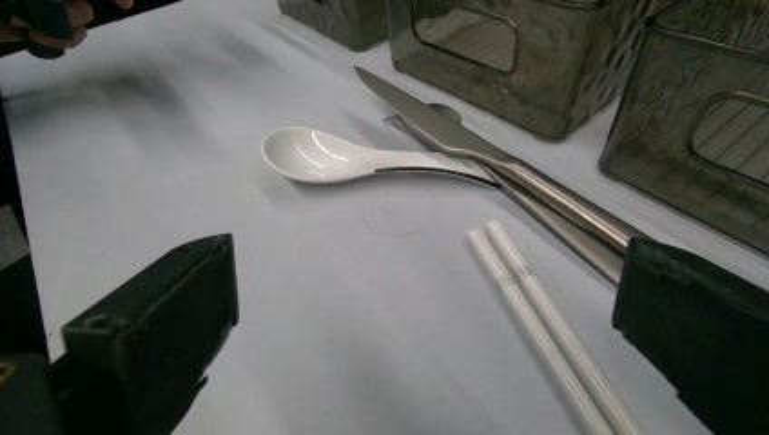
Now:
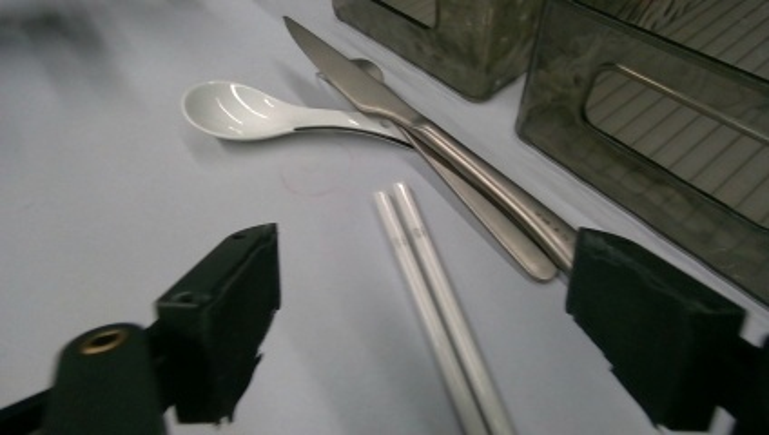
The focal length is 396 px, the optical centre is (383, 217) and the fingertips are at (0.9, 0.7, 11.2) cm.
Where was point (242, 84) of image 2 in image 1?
[316, 130]
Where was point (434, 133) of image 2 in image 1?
[524, 171]
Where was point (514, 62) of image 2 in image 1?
[589, 101]
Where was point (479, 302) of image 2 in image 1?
[605, 343]
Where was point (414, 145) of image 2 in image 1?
[501, 184]
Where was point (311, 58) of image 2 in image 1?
[390, 103]
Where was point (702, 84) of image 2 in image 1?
out of view
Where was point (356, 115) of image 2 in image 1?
[438, 155]
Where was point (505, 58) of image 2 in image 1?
[582, 98]
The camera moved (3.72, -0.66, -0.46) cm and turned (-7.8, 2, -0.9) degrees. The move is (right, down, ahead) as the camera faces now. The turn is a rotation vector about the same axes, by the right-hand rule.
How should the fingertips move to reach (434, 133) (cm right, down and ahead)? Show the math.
Same point in image 1: (524, 171)
Lens distortion: small
Corrected for the turn = (524, 171) rotated by (7.8, -2, 0.9) degrees = (513, 118)
Disparity in x = 513 - 434 = 79 px
Pixels from centre = 513 - 383 = 130 px
Depth = (focal length × move right - pixels from centre × move ahead) / disparity = (396 × 3.72 - 130 × (-0.46)) / 79 = (1473.12 - (-59.8)) / 79 = 1532.92 / 79 = 19.4 cm
Right of the camera = (x - centre x) × depth / focal length = (434 - 383) × 19.4 / 396 = 2.5 cm
Down from the camera = (y - centre y) × depth / focal length = (133 - 217) × 19.4 / 396 = -4.1 cm
Offset = (right, down, depth) - fingertips = (2.5, -4.1, 19.4) - (0.9, 0.7, 11.2) = (1.6, -4.8, 8.2) cm
Between the fingers? no
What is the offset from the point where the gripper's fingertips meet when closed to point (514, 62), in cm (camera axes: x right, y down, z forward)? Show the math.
Same point in image 1: (589, 101)
Lens distortion: small
Corrected for the turn = (589, 101) rotated by (7.8, -2, 0.9) degrees = (584, 46)
Disparity in x = 584 - 514 = 70 px
Pixels from centre = 584 - 383 = 201 px
Depth = (focal length × move right - pixels from centre × move ahead) / disparity = (396 × 3.72 - 201 × (-0.46)) / 70 = (1473.12 - (-92.46)) / 70 = 1565.58 / 70 = 22.4 cm
Right of the camera = (x - centre x) × depth / focal length = (514 - 383) × 22.4 / 396 = 7.4 cm
Down from the camera = (y - centre y) × depth / focal length = (62 - 217) × 22.4 / 396 = -8.8 cm
Offset = (right, down, depth) - fingertips = (7.4, -8.8, 22.4) - (0.9, 0.7, 11.2) = (6.5, -9.5, 11.2) cm
Between the fingers? no
